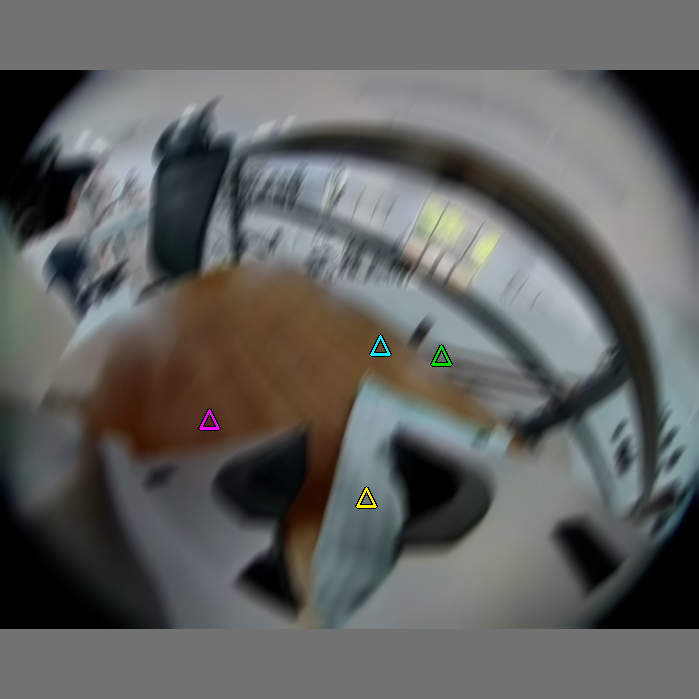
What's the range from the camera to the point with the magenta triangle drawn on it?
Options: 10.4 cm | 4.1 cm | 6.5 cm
10.4 cm
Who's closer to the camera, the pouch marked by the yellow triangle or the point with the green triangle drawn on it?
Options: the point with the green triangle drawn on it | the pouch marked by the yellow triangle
the pouch marked by the yellow triangle
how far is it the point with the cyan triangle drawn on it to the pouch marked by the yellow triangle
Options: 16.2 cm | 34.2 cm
16.2 cm
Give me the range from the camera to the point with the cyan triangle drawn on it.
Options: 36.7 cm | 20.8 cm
20.8 cm
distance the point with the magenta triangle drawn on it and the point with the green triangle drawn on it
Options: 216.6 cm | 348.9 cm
216.6 cm
